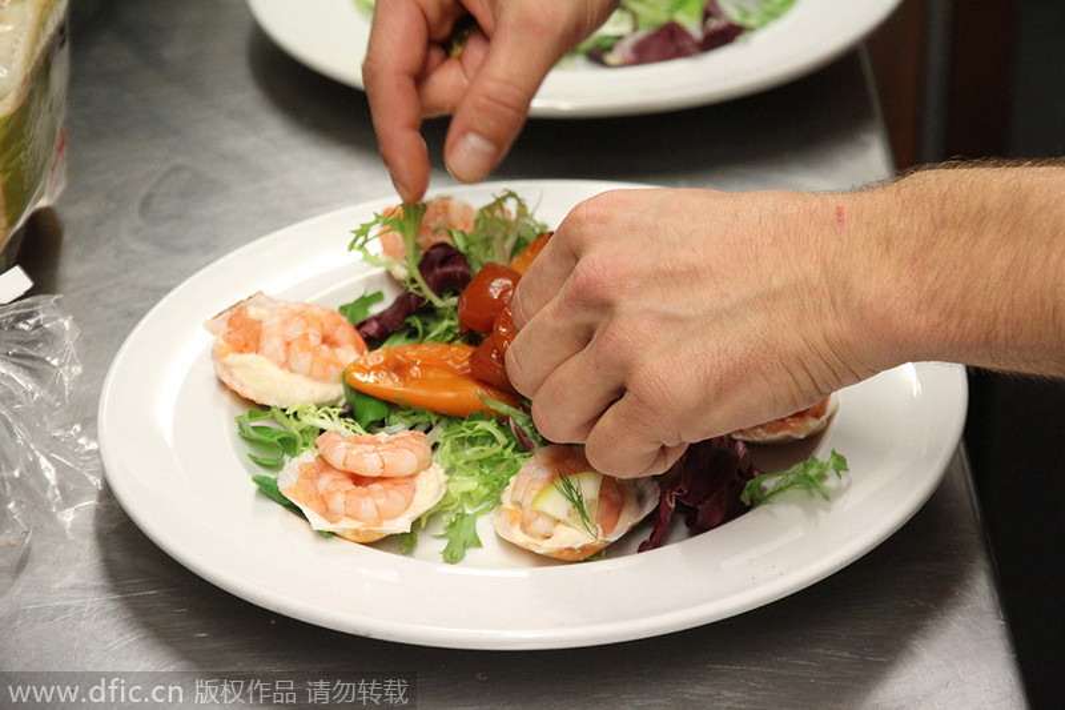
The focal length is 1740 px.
Query: Along its longest axis, how long is the white plate at (491,581)? A rough figure will do.
Result: Approx. 283 millimetres
